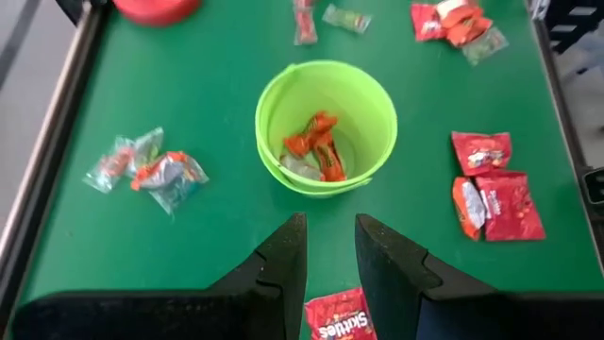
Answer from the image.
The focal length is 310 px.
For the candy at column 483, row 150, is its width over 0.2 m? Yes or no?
No
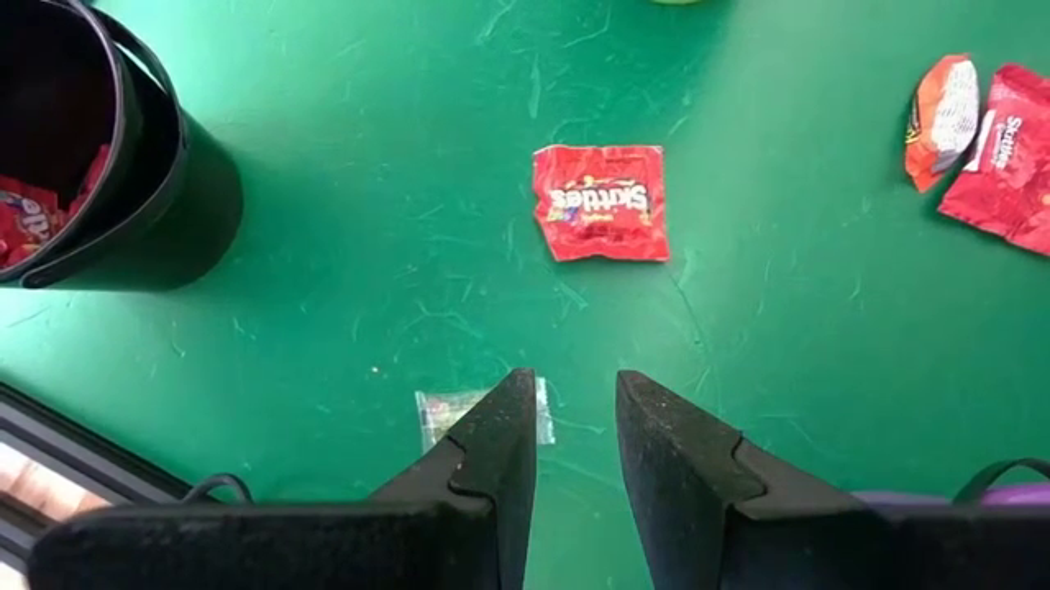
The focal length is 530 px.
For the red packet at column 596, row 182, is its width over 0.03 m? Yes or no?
Yes
